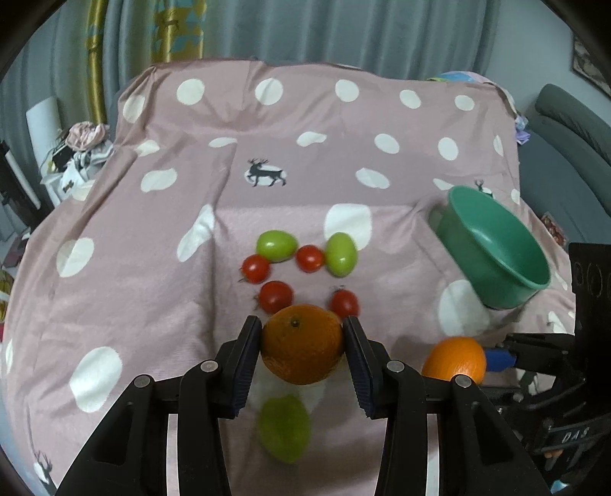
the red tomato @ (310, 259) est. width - 29 mm
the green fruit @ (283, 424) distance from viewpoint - 122 mm
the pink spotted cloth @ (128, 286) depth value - 199 mm
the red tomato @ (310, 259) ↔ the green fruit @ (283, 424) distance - 157 mm
